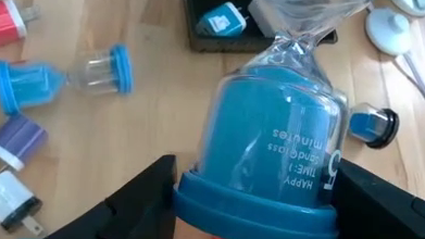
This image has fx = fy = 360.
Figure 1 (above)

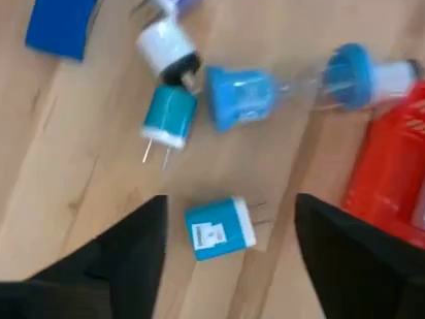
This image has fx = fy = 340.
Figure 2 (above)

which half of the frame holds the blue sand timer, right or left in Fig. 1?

left

